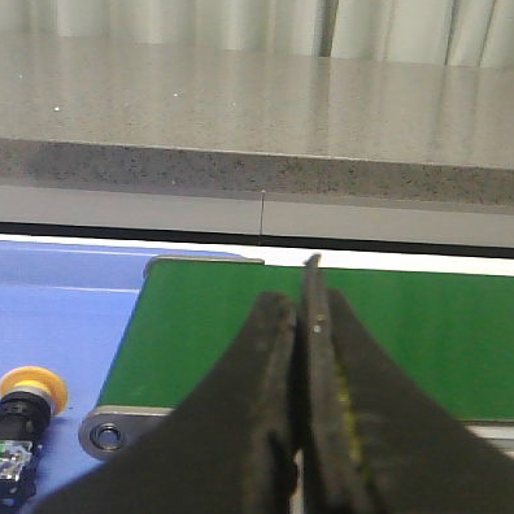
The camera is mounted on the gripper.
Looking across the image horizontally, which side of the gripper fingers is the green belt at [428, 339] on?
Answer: right
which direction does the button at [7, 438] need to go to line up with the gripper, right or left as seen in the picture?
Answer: right
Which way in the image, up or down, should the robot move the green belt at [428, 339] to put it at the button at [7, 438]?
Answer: down
